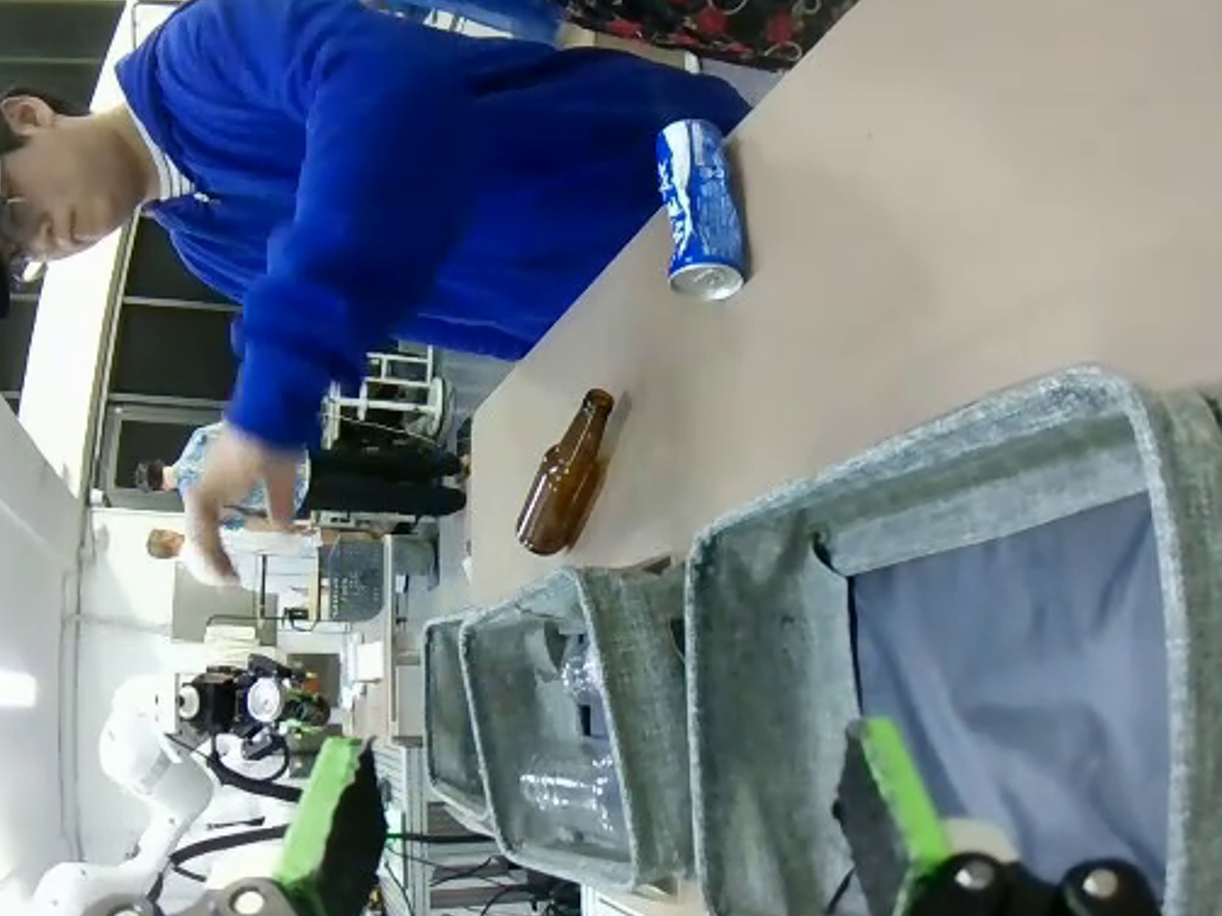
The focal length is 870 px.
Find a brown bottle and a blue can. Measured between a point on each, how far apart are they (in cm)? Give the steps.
Brown bottle: pixel (562, 489), depth: about 81.6 cm
Blue can: pixel (693, 156), depth: about 58.7 cm
Gap across the image: about 25.5 cm
Depth gap = 81.6 - 58.7 = 22.9 cm
Total distance = sqrt(gap across the image^2 + depth gap^2) = sqrt(25.5^2 + 22.9^2) = 34.3 cm
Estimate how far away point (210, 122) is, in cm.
70.2
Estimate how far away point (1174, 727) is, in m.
0.200
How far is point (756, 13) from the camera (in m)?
1.080
